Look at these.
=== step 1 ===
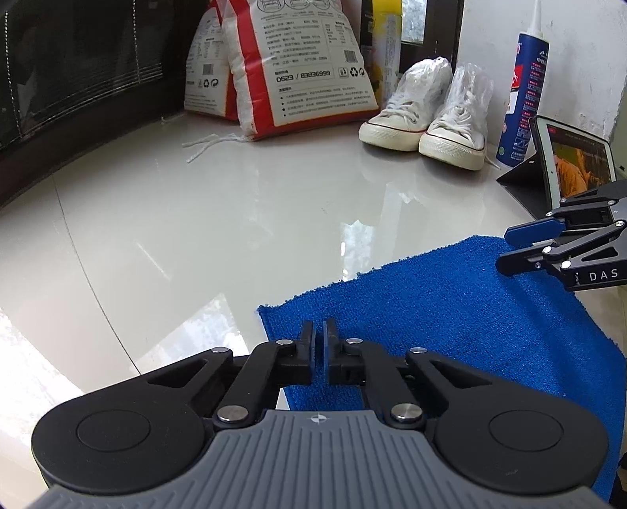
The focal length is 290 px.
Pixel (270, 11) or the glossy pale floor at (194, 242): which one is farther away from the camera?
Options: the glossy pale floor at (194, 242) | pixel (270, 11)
pixel (270, 11)
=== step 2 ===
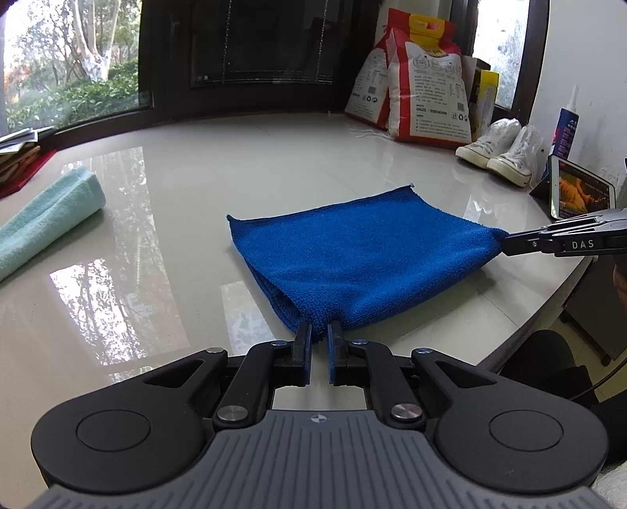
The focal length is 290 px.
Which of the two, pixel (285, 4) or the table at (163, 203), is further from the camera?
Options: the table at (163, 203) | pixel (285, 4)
pixel (285, 4)
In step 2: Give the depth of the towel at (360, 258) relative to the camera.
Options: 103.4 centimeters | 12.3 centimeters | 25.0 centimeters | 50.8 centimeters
25.0 centimeters
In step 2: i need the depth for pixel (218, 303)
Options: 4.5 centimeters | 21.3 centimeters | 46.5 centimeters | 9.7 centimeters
21.3 centimeters
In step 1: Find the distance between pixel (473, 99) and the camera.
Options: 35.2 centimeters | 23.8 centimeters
35.2 centimeters
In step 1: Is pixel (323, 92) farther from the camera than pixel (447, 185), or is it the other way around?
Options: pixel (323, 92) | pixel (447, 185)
pixel (323, 92)
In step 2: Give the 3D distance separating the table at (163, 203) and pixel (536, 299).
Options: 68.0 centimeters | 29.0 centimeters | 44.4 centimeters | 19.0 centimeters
44.4 centimeters
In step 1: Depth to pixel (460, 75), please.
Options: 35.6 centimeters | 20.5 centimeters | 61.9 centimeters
35.6 centimeters
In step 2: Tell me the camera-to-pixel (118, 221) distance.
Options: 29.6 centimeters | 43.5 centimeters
29.6 centimeters
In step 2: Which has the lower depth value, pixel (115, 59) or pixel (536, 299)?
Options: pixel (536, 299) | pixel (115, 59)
pixel (536, 299)
